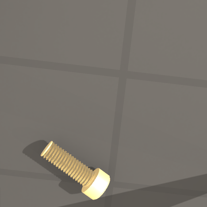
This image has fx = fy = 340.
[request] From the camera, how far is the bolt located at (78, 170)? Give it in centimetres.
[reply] approx. 10.9 centimetres
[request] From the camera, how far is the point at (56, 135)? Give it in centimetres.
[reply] approx. 11.3 centimetres
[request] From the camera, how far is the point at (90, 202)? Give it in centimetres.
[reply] approx. 12.0 centimetres
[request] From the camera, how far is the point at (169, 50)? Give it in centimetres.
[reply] approx. 10.1 centimetres
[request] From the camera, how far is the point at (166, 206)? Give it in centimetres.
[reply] approx. 11.9 centimetres
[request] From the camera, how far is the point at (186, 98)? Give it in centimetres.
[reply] approx. 10.5 centimetres
